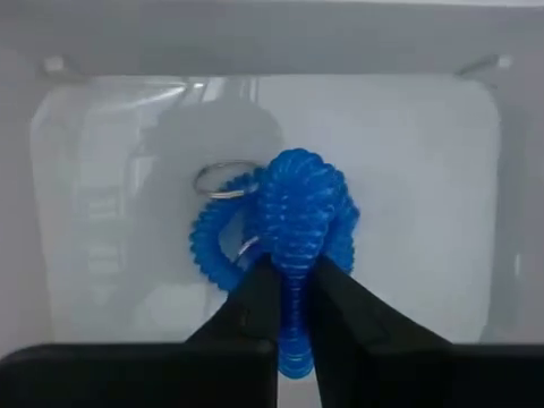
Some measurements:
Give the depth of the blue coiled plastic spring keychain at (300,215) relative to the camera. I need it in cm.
9.6 cm

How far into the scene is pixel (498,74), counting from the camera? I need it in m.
0.133 m

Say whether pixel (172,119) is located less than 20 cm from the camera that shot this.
yes

